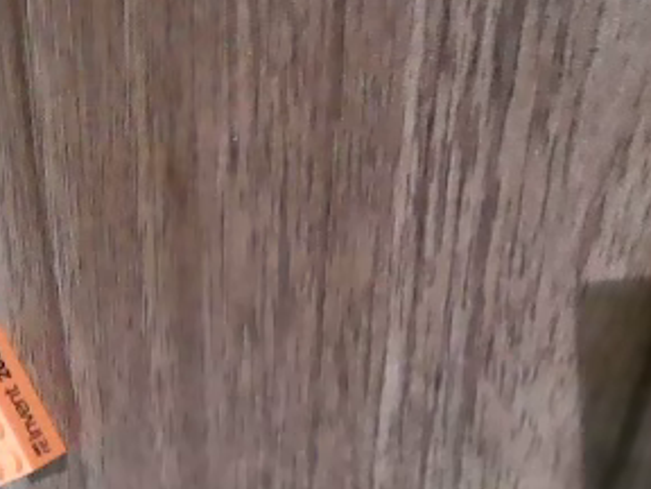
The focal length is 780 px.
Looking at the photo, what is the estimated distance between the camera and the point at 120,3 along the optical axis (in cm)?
14.0

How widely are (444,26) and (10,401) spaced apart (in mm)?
123

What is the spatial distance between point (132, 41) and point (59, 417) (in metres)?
0.087

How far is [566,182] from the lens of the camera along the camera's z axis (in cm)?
10.9

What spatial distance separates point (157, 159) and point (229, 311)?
3.0 cm

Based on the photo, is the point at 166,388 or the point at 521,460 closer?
the point at 521,460

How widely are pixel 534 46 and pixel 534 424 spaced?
0.169ft

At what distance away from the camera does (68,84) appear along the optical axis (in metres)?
0.151

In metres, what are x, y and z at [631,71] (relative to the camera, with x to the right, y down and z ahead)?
(0.036, -0.020, 0.103)

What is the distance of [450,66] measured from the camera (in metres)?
0.113

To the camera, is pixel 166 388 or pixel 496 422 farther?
pixel 166 388

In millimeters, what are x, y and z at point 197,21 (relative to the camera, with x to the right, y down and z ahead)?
(-21, -36, 133)

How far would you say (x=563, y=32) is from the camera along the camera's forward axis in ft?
0.348

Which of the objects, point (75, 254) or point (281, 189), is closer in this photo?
point (281, 189)

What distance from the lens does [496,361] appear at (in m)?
0.118

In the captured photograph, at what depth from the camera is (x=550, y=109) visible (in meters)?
0.108

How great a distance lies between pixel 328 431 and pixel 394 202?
0.138 ft

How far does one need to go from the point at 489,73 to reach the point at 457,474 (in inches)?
2.35

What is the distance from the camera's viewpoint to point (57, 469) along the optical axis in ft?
0.590

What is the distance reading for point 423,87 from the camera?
4.57 inches

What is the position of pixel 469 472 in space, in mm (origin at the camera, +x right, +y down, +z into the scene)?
(23, 36, 123)
